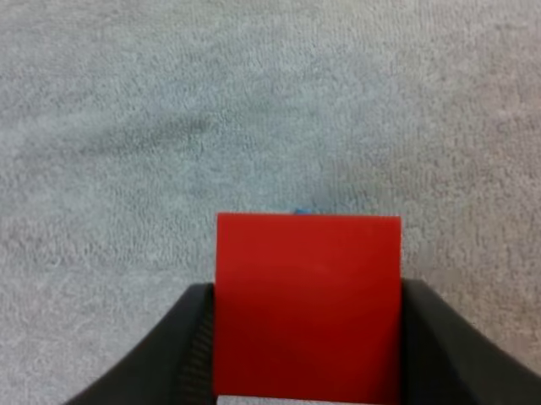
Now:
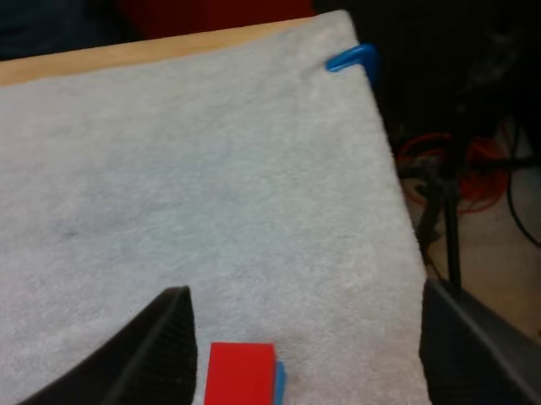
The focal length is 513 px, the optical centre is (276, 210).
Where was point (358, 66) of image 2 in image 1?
out of view
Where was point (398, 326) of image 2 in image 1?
out of view
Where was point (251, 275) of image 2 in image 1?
[335, 74]
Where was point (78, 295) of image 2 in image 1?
[47, 68]
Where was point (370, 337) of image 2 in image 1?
[523, 205]
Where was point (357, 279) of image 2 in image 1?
[518, 105]
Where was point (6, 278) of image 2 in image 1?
out of view
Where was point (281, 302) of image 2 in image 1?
[381, 127]
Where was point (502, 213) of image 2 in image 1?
out of view
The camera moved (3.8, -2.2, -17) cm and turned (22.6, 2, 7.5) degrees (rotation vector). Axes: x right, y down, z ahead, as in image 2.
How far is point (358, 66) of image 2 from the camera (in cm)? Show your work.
In image 1: out of view, so can't triangulate
Depth ≈ 55.0 cm
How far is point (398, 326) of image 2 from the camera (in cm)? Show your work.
In image 1: out of view, so can't triangulate
Depth ≈ 40.4 cm
